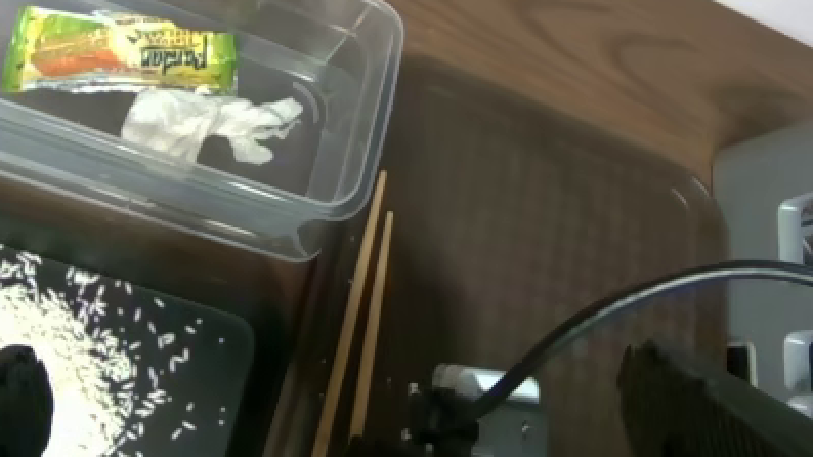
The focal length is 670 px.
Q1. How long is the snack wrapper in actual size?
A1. roughly 132 mm

